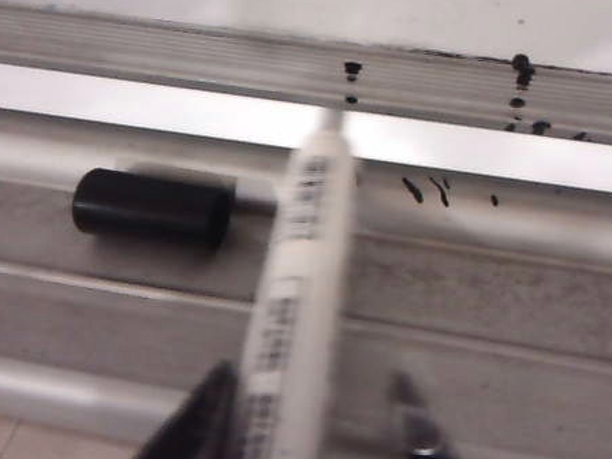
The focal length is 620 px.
Input: How far should the hand move laterally to line up with the black cap? Measure in centimeters. Write numbers in words.
Output: four centimetres to the left
Input: Give me the fingertip distance to the whiteboard tray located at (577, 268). Measure in centimeters. Write numbers in words.
Output: eight centimetres
Input: How far is the black cap from where the picture was taken? Measure in centimeters. Write numbers in words.
Output: fifteen centimetres
